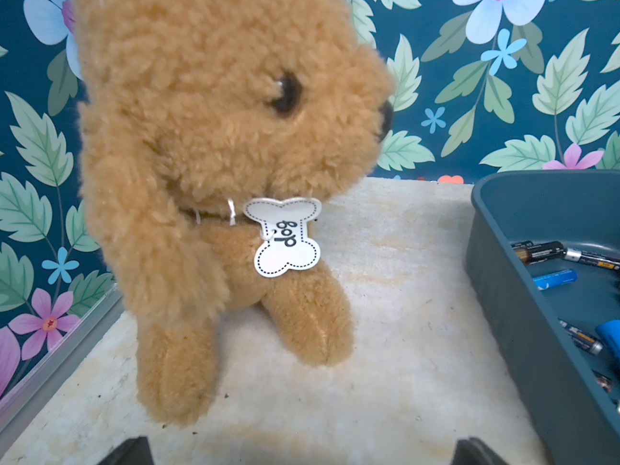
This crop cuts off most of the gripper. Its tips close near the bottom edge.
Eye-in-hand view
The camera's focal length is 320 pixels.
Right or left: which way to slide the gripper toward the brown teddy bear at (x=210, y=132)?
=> For the brown teddy bear at (x=210, y=132), it's left.
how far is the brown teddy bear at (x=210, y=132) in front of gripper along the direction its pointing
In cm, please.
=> It's 7.4 centimetres.
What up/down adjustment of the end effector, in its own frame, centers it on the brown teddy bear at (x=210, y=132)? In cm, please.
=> Shift 7.6 centimetres up.
